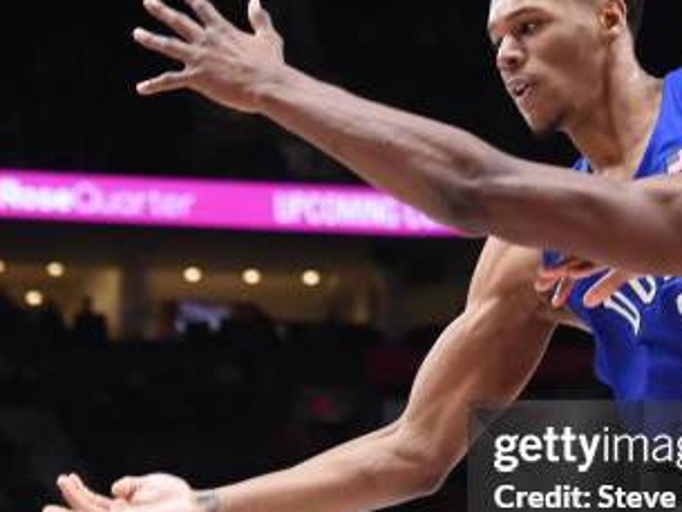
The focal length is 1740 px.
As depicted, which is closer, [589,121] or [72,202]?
[589,121]

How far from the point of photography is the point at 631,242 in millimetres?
2254

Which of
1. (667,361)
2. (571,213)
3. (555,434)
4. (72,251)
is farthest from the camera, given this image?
(72,251)

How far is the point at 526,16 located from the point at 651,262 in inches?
72.9

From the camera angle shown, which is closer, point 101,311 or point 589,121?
point 589,121

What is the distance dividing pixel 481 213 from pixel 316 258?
22182 millimetres

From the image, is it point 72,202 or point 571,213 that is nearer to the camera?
point 571,213

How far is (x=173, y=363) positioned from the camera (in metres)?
21.3

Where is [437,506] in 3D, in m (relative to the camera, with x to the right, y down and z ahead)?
(1.10, 2.86, 19.78)

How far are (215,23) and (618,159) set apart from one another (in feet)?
5.24

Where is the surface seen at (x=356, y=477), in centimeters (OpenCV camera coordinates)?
(4, 52, 407)

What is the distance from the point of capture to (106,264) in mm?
24144

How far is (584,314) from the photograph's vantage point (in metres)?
3.95

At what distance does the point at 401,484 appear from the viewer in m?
4.10

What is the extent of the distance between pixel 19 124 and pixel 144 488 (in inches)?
723

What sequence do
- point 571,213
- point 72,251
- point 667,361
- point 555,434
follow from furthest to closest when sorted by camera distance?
point 72,251
point 555,434
point 667,361
point 571,213

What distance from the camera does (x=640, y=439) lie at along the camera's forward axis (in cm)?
418

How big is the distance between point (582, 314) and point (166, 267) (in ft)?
67.5

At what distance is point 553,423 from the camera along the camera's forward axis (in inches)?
777

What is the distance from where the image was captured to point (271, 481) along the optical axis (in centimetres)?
398

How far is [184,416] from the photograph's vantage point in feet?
67.4

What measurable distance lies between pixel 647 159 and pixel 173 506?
1.30 meters

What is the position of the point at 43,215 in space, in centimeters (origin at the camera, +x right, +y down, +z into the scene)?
(-357, -48, 2098)
